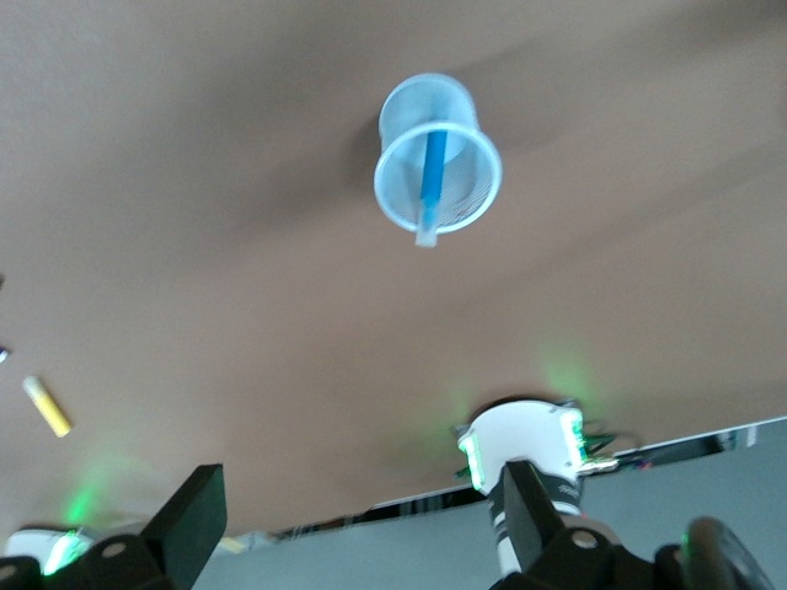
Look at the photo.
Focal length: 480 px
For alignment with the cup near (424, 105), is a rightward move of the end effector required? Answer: Yes
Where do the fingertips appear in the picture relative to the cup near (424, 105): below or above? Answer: The fingertips appear below the cup near (424, 105) in the picture.
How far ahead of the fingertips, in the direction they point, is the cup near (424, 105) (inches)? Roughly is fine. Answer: Estimated 8 in.
